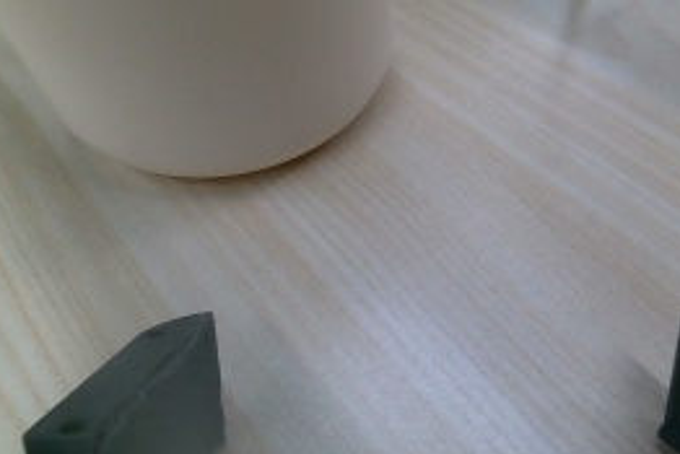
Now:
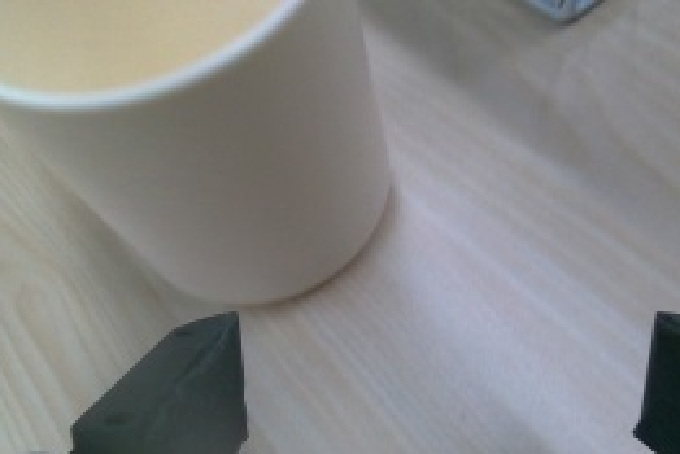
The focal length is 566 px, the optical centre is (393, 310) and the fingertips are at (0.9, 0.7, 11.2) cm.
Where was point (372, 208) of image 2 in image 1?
[366, 86]
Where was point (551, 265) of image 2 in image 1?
[596, 159]
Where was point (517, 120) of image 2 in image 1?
[544, 12]
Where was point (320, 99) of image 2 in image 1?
out of view
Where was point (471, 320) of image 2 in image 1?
[495, 215]
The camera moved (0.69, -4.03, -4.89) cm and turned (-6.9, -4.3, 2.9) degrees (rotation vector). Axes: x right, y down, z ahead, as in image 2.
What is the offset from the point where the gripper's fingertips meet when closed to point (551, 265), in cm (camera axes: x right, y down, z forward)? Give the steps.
In image 1: (596, 159)
Lens distortion: small
Without the rotation = (596, 159) rotated by (6.9, 4.3, -2.9) degrees = (645, 65)
Parallax in y = 65 − 265 = -200 px
Pixels from centre = 65 − 310 = -245 px
Depth = (focal length × move down − pixels from centre × move ahead) ÷ parallax = (566 × (-4.03) − (-245) × (-4.89)) ÷ (-200) = (-2280.98 − 1198.05) ÷ (-200) = -3479.03 ÷ (-200) = 17.4 cm
Right of the camera = (x − centre x) × depth ÷ focal length = (551 − 393) × 17.4 ÷ 566 = 4.9 cm
Down from the camera = (y − centre y) × depth ÷ focal length = (265 − 310) × 17.4 ÷ 566 = -1.4 cm
From the fingertips = (right, down, depth) − fingertips = (4.9, -1.4, 17.4) − (0.9, 0.7, 11.2) = (4.0, -2.1, 6.2) cm
Between the fingers? no
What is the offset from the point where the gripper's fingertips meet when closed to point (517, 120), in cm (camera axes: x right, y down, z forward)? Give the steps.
In image 1: (544, 12)
Lens distortion: small
Without the rotation = (544, 12) rotated by (6.9, 4.3, -2.9) degrees = (586, -99)
Parallax in y = -99 − 120 = -219 px
Pixels from centre = -99 − 310 = -409 px
Depth = (focal length × move down − pixels from centre × move ahead) ÷ parallax = (566 × (-4.03) − (-409) × (-4.89)) ÷ (-219) = (-2280.98 − 2000.01) ÷ (-219) = -4280.99 ÷ (-219) = 19.5 cm
Right of the camera = (x − centre x) × depth ÷ focal length = (517 − 393) × 19.5 ÷ 566 = 4.3 cm
Down from the camera = (y − centre y) × depth ÷ focal length = (120 − 310) × 19.5 ÷ 566 = -6.5 cm
From the fingertips = (right, down, depth) − fingertips = (4.3, -6.5, 19.5) − (0.9, 0.7, 11.2) = (3.4, -7.2, 8.3) cm
Between the fingers? no
